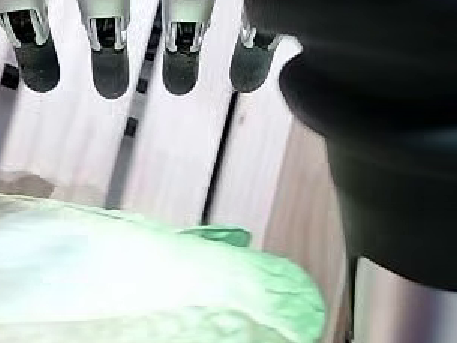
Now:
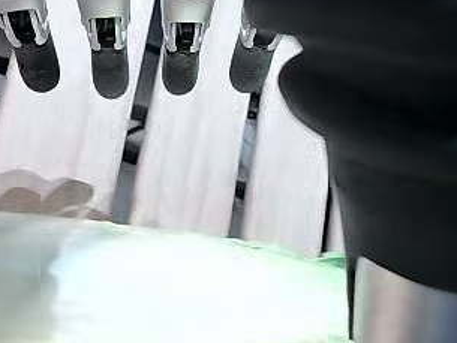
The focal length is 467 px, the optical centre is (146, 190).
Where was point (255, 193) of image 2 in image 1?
[141, 155]
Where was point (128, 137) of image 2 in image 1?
[3, 88]
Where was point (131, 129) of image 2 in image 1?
[7, 80]
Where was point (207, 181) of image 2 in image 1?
[90, 141]
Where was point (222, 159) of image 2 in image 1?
[108, 119]
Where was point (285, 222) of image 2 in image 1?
[170, 186]
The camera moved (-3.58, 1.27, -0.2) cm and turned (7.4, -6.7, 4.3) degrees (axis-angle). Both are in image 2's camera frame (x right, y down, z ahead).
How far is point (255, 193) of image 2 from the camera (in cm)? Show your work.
Same point in image 1: (141, 155)
Lens distortion: small
Without the rotation = (141, 155) rotated by (-7.4, 6.7, -4.3) degrees = (195, 214)
Parallax in x = 195 - 255 = -60 px
Pixels from centre = 195 - 146 = 49 px
Depth = (focal length × move right - pixels from centre × move ahead) / parallax = (467 × (-3.58) - 49 × (-0.2)) / (-60) = (-1671.86 - (-9.8)) / (-60) = -1662.06 / (-60) = 27.7 cm
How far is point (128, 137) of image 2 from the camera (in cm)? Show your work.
Same point in image 1: (3, 88)
Lens distortion: small
Without the rotation = (3, 88) rotated by (-7.4, 6.7, -4.3) degrees = (58, 160)
Parallax in x = 58 - 128 = -70 px
Pixels from centre = 58 - 146 = -88 px
Depth = (focal length × move right - pixels from centre × move ahead) / parallax = (467 × (-3.58) - (-88) × (-0.2)) / (-70) = (-1671.86 - 17.6) / (-70) = -1689.46 / (-70) = 24.1 cm
